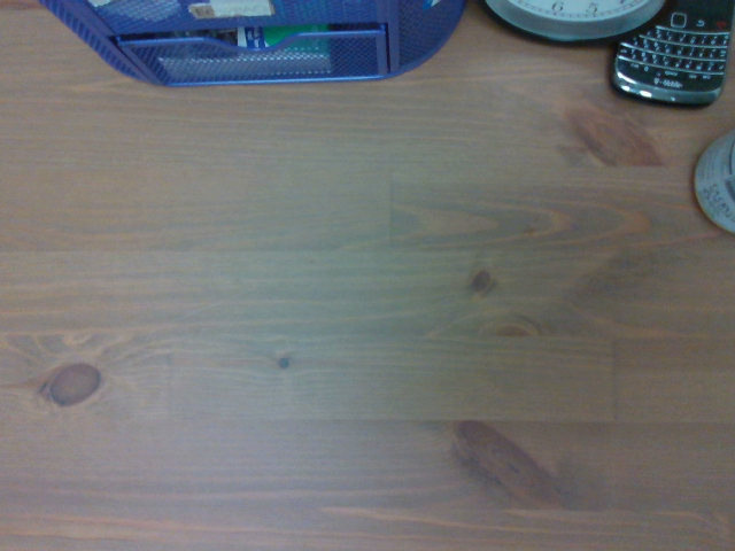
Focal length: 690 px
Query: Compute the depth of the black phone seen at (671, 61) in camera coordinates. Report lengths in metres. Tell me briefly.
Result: In camera coordinates, the black phone seen at (671, 61) has a depth of 0.408 metres.
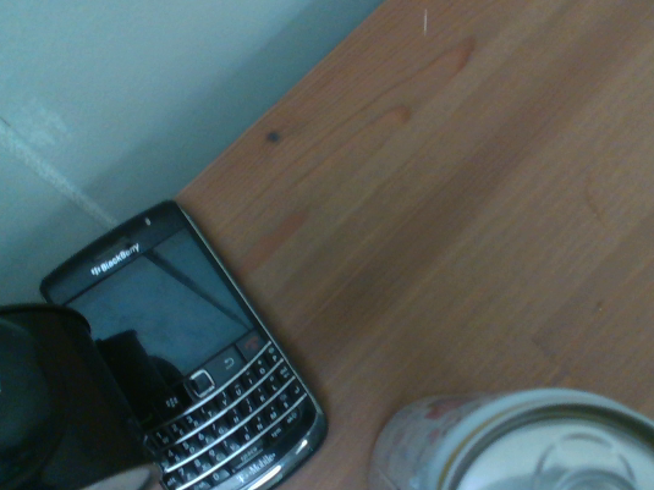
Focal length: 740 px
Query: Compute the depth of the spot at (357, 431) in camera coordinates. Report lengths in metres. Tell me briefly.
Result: In camera coordinates, the spot at (357, 431) has a depth of 0.297 metres.
